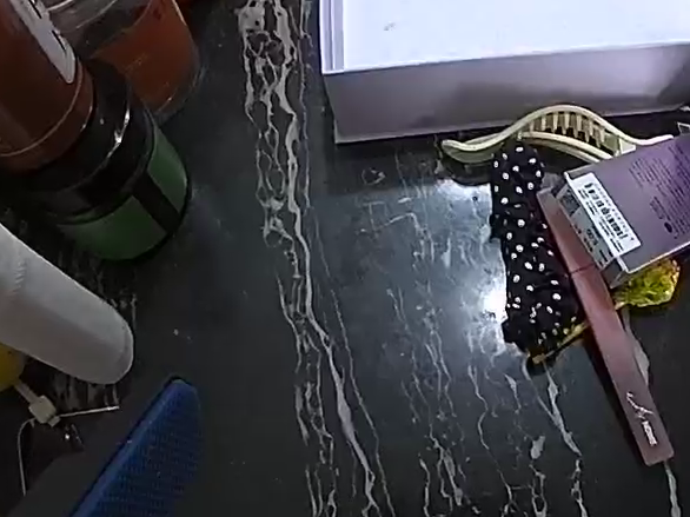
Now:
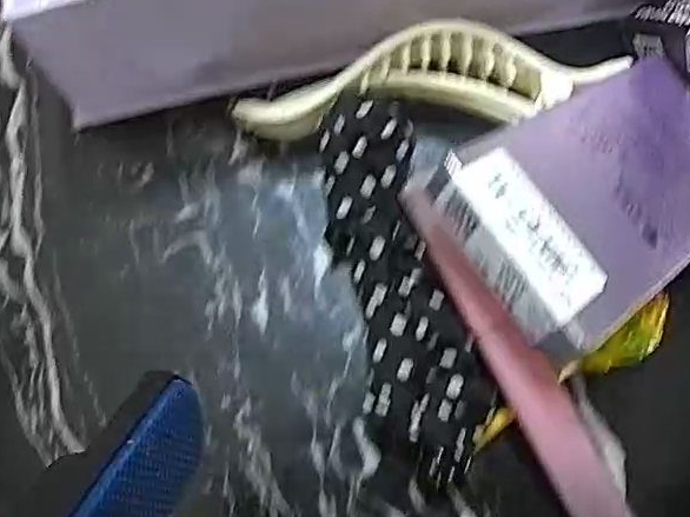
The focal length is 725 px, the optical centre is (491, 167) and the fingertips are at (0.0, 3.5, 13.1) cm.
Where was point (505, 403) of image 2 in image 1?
[583, 316]
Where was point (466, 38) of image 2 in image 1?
[578, 115]
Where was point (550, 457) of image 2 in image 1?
[604, 346]
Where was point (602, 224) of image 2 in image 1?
[642, 217]
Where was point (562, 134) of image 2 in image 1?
[625, 169]
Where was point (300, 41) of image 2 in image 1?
[482, 109]
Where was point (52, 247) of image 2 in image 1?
[315, 212]
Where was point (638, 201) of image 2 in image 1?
[663, 209]
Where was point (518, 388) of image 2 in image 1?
[591, 306]
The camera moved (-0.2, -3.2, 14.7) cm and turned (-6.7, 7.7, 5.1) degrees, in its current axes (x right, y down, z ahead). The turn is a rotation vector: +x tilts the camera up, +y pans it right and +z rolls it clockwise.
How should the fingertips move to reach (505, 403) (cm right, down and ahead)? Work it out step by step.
Same point in image 1: (583, 316)
Lens distortion: small
With the camera's turn undone = (583, 316) rotated by (6.7, -7.7, -5.1) degrees = (493, 224)
Shift in y = 224 − 403 = -179 px
Pixels from centre = 224 − 167 = 57 px
Depth = (focal length × move down − pixels from centre × move ahead) ÷ shift = (725 × (-3.2) − 57 × 14.7) ÷ (-179) = (-2320 − 837.9) ÷ (-179) = -3157.9 ÷ (-179) = 17.6 cm
Right of the camera ≈ 0.4 cm
Down from the camera ≈ 6.0 cm
From the fingertips = (right, down, depth) − fingertips = (0.4, 6.0, 17.6) − (0.0, 3.5, 13.1) = (0.4, 2.5, 4.5) cm
Between the fingers? no
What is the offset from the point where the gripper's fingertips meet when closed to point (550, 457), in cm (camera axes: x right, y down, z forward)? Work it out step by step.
Same point in image 1: (604, 346)
Lens distortion: large, but it mostly cancels out here
With the camera's turn undone = (604, 346) rotated by (6.7, -7.7, -5.1) degrees = (516, 250)
Shift in y = 250 − 457 = -207 px
Pixels from centre = 250 − 167 = 83 px
Depth = (focal length × move down − pixels from centre × move ahead) ÷ shift = (725 × (-3.2) − 83 × 14.7) ÷ (-207) = (-2320 − 1220.1) ÷ (-207) = -3540.1 ÷ (-207) = 17.1 cm
Right of the camera ≈ 1.5 cm
Down from the camera ≈ 7.3 cm
From the fingertips = (right, down, depth) − fingertips = (1.5, 7.3, 17.1) − (0.0, 3.5, 13.1) = (1.5, 3.8, 4.0) cm
Between the fingers? no
